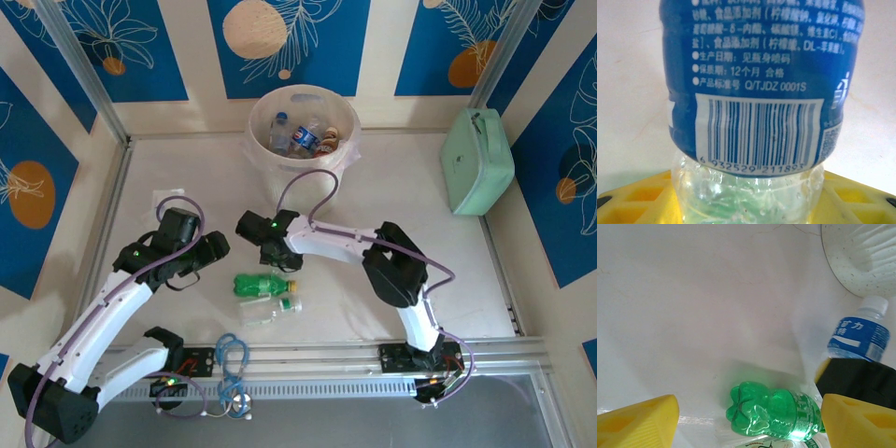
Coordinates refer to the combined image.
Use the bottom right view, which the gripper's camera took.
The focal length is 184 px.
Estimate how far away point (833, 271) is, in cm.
29.6
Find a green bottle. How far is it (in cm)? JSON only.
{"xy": [774, 415], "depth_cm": 20.2}
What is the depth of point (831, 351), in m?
0.252
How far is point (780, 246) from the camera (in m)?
0.268
